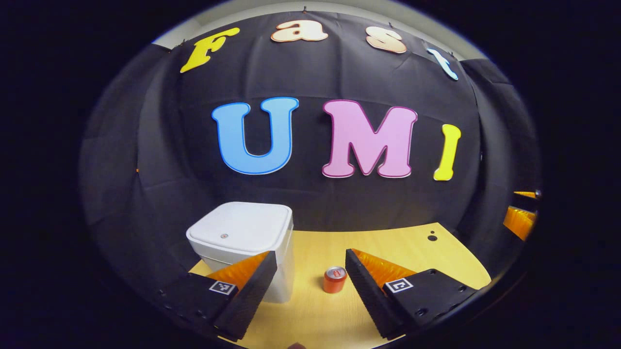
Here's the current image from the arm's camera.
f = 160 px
Query: How far off is the white garbage bin at pixel (245, 242) from whoever took this picture (cm)?
Result: I'd say 23.3 centimeters.
Query: What is the direct line distance between the wooden desktop at pixel (388, 247) and the point at (285, 170) (cm)?
Result: Around 56.4 centimeters.
Query: I'd like to know the distance between the red pop can at pixel (335, 279) and the point at (425, 258). (in cm)
Result: Best guess: 42.2 centimeters.
